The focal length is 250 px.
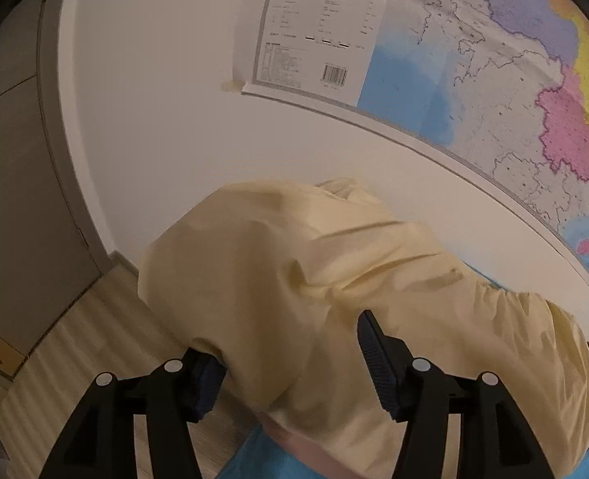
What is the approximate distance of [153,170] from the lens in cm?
47.6

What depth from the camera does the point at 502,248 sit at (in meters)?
0.233

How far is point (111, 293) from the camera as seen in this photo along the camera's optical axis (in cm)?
88.3

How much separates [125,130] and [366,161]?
1.788 ft

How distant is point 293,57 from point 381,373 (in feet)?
1.004

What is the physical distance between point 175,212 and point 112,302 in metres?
0.708

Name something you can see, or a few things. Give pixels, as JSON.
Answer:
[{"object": "big map", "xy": [498, 75]}, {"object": "large cream-yellow garment", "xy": [335, 267]}]

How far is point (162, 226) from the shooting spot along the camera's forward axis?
590 millimetres

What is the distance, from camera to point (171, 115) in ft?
1.207

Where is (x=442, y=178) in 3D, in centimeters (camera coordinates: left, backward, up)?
(-16.3, -23.7, 6.9)

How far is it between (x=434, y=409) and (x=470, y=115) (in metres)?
0.259

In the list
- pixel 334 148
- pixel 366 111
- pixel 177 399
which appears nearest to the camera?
pixel 177 399

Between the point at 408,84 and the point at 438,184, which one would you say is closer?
the point at 408,84

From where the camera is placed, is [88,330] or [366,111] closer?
[366,111]

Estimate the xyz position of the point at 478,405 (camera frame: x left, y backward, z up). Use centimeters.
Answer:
(-5.6, -4.7, -4.9)

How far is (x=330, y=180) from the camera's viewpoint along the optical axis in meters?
0.307

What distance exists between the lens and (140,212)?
24.27 inches

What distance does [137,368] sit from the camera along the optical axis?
0.700m
